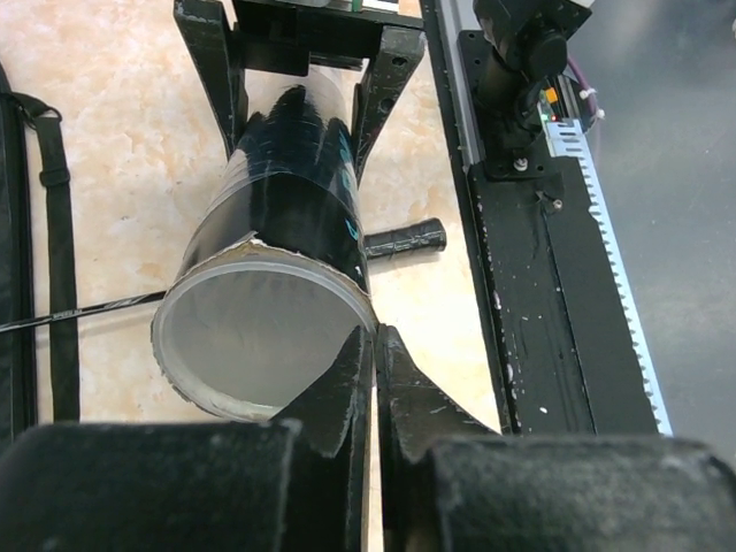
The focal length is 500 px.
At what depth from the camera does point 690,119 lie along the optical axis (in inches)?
21.37

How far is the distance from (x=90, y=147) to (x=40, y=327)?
0.18 meters

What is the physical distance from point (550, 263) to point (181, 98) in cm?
39.3

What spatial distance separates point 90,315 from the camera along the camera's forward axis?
39.9cm

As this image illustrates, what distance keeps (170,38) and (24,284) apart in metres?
0.29

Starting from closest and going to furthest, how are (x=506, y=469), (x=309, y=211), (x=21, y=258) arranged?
(x=506, y=469) → (x=309, y=211) → (x=21, y=258)

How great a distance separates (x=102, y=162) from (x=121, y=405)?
226 millimetres

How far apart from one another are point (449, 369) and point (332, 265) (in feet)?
0.95

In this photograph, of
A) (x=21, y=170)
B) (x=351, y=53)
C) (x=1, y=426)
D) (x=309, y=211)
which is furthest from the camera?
(x=21, y=170)

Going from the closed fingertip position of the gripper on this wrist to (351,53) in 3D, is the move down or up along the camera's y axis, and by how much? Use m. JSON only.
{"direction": "up", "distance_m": 0.140}

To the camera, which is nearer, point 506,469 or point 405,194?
point 506,469

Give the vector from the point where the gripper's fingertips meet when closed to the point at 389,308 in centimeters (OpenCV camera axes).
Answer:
(1.6, 0.9, 27.6)

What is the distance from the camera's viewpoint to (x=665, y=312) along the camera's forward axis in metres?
0.44

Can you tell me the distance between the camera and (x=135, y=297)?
409 mm

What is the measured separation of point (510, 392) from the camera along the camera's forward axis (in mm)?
405

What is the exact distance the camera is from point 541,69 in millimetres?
427

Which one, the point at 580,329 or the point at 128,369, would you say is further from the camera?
the point at 580,329

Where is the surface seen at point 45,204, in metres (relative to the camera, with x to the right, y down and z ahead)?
(-0.282, -0.063, 0.435)

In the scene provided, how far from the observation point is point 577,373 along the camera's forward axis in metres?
0.41

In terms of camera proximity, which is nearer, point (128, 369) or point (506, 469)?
point (506, 469)

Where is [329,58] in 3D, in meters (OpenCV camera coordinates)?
(-0.022, -0.126, 0.287)

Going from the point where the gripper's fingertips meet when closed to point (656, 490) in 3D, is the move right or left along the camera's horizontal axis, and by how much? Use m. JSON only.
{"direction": "right", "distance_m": 0.016}

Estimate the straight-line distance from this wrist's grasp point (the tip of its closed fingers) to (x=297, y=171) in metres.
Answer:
0.07

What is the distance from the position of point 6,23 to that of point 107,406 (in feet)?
1.40

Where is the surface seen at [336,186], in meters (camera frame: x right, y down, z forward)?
(-0.012, -0.033, 0.187)

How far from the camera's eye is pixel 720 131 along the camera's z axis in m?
0.54

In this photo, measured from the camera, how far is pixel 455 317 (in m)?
0.43
